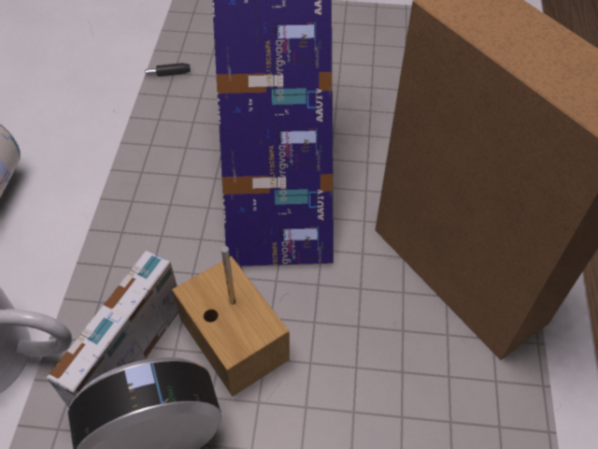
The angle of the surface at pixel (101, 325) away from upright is 90 degrees.
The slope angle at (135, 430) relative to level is 90 degrees.
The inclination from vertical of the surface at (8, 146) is 12 degrees.
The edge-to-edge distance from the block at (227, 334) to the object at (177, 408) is 1 cm.
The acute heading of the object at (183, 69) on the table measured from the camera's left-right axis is 9 degrees.
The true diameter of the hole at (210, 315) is 1 cm.
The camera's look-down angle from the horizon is 53 degrees.
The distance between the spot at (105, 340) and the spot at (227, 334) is 8 cm.
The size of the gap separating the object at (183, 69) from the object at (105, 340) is 24 cm.
